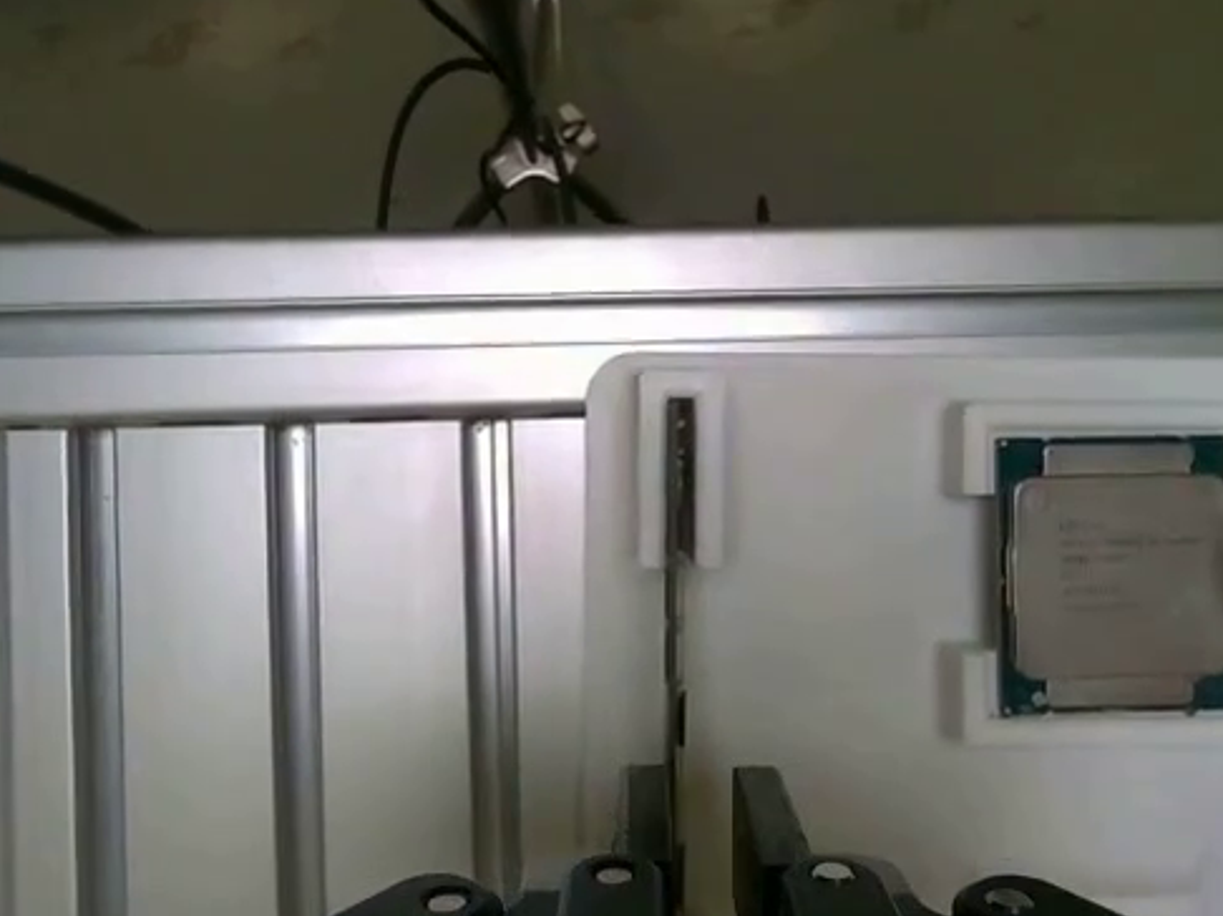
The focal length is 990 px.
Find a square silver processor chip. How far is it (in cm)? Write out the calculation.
Location: (1121, 559)
Opposite edges: (1121, 474), (1121, 705)
Size in pixels = 705 − 474 = 231 px
Real size ≈ 4.3 cm
Depth = focal length × real size / size in pixels = 990 × 4.3 / 231 = 18.4 cm
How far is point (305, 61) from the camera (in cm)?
106.1
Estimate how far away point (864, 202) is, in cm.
107.0
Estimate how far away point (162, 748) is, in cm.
19.7
